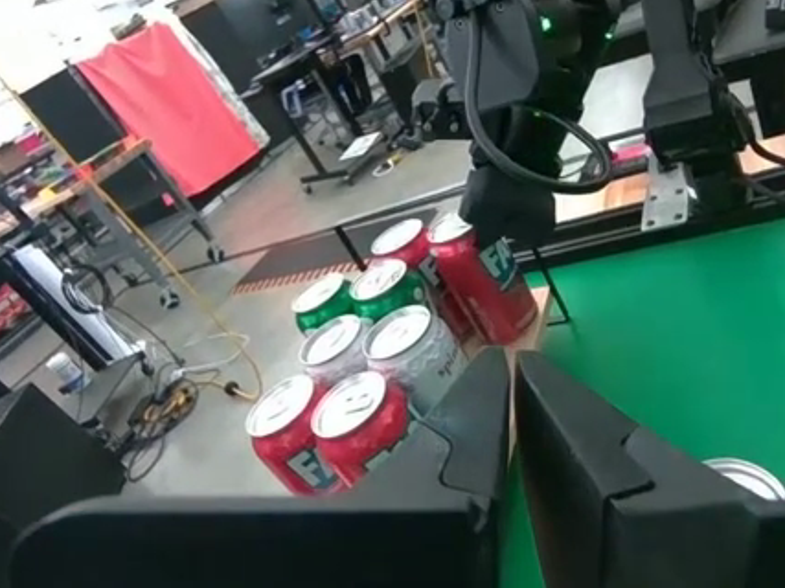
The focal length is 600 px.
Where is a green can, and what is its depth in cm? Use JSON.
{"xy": [386, 289], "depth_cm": 48.1}
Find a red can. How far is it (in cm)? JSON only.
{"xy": [480, 272], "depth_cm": 51.4}
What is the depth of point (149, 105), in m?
5.028
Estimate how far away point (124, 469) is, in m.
2.530
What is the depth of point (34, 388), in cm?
226.6
